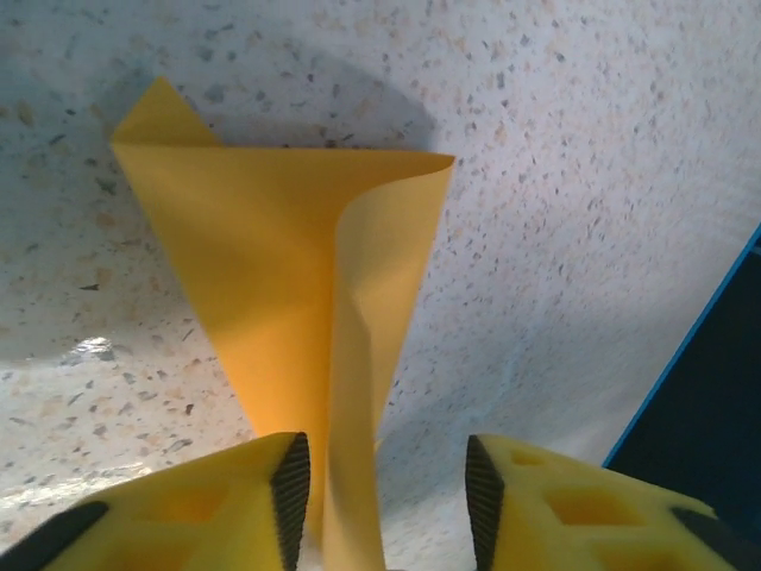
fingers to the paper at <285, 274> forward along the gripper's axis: 1.4in
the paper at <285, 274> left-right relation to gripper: left
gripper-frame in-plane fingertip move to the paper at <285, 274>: 1.0in left; 0.9in up
